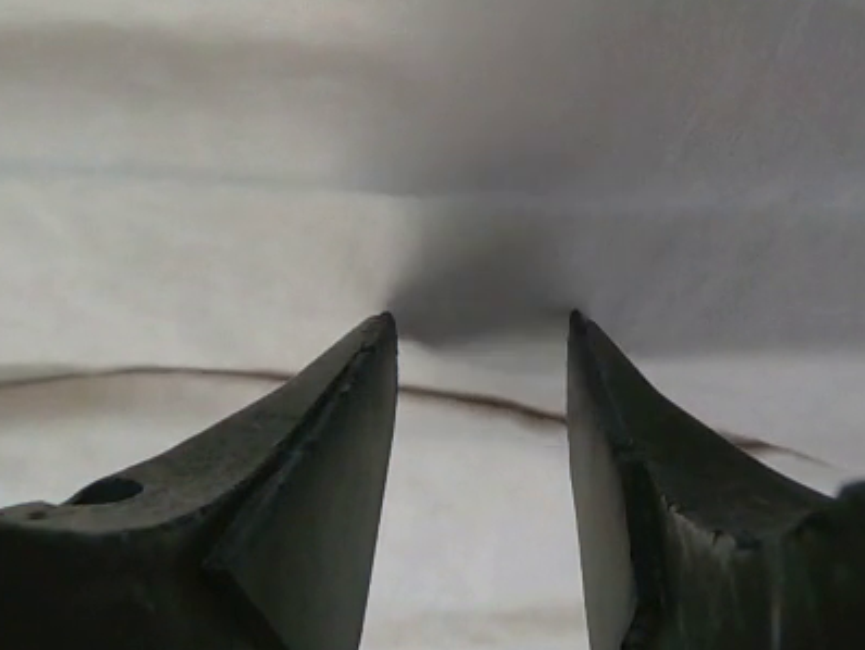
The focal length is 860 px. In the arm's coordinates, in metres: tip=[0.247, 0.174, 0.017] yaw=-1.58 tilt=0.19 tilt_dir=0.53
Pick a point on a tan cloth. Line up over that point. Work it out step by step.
Tan cloth: at (194, 68)
Where the gripper would land: (482, 315)
Error right in the picture ≈ -0.039 m
Error up in the picture ≈ 0.051 m
Picture right, in the arm's axes = (cos(yaw), sin(yaw)) = (cos(-1.58), sin(-1.58)) = (-0.009, -1.000)
Picture up, in the arm's axes = (-sin(yaw), cos(yaw)) = (1.000, -0.009)
Move = error right × picture right + error up × picture up = -0.039 × (-0.009, -1.000) + 0.051 × (1.000, -0.009) = (0.051, 0.039) m
Target = tip + move = (0.247, 0.174) + (0.051, 0.039) = (0.298, 0.213) m
Length of the move = √(0.051² + 0.039²) = 0.064 m
Already lined up (within 0.02 m)? 0.064 ≥ 0.02, so no
